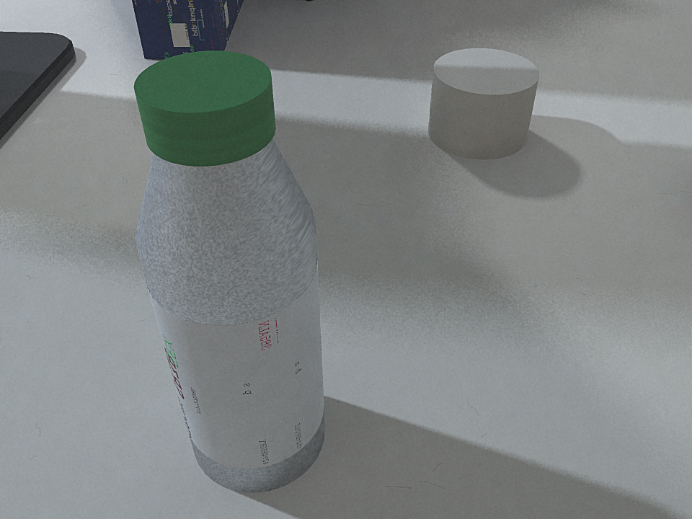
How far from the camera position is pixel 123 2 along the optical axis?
548 mm

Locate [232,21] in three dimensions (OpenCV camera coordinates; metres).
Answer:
(-0.086, -0.179, 0.502)

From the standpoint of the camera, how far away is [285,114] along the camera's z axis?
40.7cm

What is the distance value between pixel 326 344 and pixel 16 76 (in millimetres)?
298

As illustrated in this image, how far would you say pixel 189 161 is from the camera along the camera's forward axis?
144 mm

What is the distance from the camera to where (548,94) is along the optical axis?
423mm

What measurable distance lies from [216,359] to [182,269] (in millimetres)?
30

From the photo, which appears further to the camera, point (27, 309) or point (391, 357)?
point (27, 309)

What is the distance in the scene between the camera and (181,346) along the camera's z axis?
0.577 ft

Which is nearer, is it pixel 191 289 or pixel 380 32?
pixel 191 289

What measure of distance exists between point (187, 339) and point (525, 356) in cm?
14.4

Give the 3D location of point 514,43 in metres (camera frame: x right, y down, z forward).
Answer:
(0.122, -0.157, 0.483)

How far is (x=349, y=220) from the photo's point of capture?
0.327 m

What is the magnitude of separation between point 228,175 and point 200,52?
3.3cm

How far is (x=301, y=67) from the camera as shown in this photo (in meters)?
0.455

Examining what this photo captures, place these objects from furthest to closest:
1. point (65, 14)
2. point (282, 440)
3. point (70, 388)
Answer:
point (65, 14) > point (70, 388) > point (282, 440)

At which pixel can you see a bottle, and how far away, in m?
[231,269], 0.156 m

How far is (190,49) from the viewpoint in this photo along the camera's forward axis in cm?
46.0
